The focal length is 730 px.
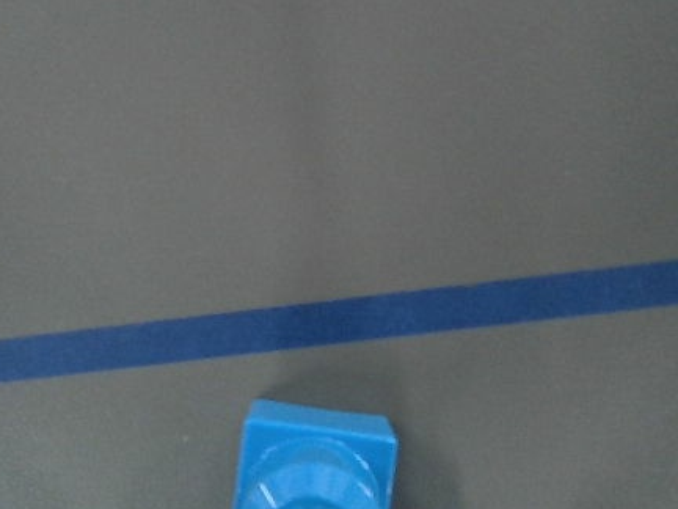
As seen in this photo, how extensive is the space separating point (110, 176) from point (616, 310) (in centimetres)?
11.7

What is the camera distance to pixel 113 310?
164mm

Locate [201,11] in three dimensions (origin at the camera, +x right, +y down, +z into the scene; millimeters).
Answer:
(-31, -54, 162)

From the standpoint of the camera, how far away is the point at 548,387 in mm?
168

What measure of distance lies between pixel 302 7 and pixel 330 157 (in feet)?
0.11

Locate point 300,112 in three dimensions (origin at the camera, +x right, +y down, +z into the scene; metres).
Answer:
(-0.009, -0.032, 0.164)

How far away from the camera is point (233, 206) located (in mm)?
164

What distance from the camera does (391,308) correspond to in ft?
0.54

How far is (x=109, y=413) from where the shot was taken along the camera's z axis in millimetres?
164

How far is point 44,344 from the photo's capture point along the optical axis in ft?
0.54

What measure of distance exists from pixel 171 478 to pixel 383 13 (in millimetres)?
115

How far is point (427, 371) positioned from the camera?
16.7 cm

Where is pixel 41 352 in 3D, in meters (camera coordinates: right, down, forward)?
(-0.069, 0.023, 0.164)

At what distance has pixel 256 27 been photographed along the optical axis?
16.3 centimetres

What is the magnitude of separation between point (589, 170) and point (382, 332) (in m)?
0.06

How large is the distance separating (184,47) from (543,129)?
81 millimetres

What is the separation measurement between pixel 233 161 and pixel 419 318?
0.06 m

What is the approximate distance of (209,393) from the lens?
0.542 ft
